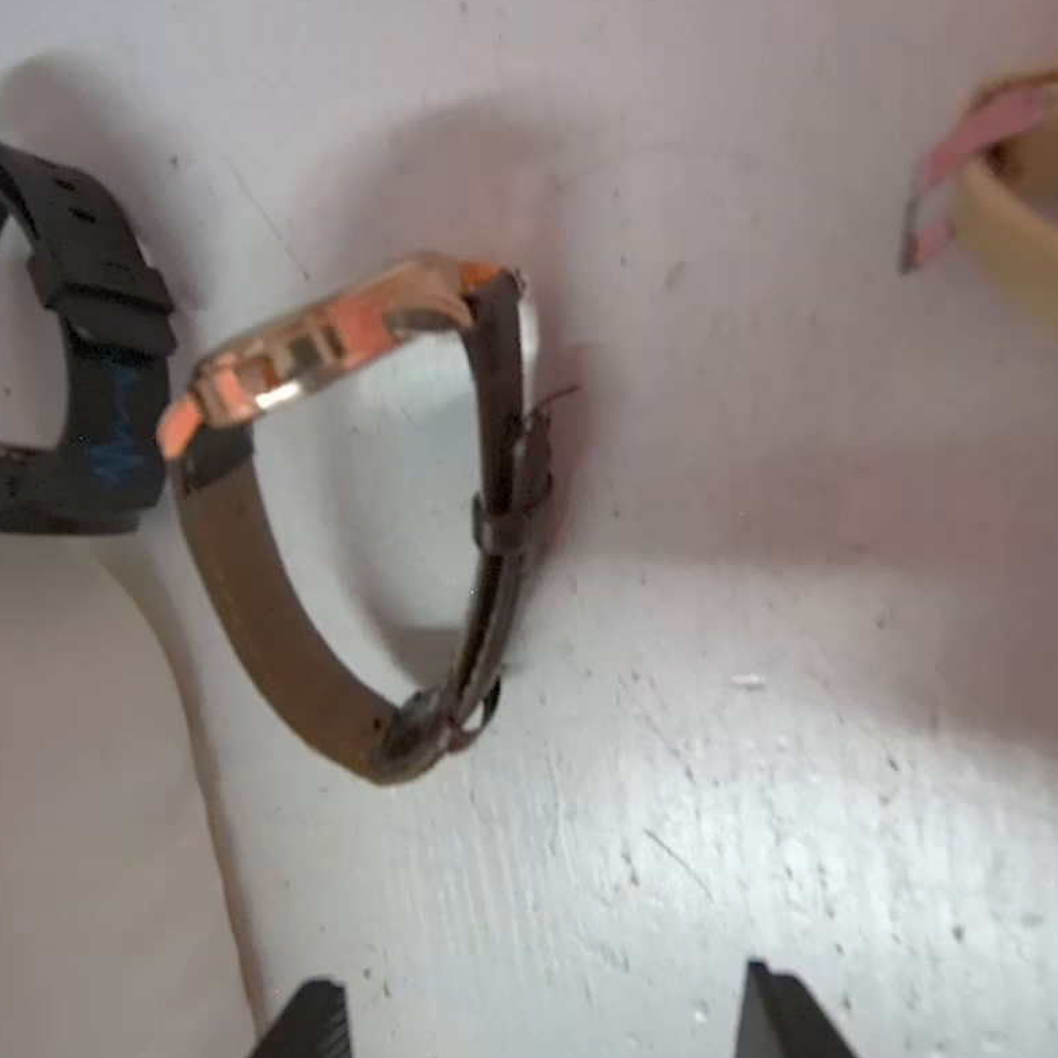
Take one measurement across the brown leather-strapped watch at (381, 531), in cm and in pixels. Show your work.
Physical span ≈ 5.6 cm
Edge pixels: (214, 607), (549, 456)
Span in pixels = √((549 − 214)² + (607 − 456)²) = 367 px
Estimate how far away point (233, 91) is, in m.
0.151
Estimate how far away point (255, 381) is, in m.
0.110
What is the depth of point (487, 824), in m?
0.160
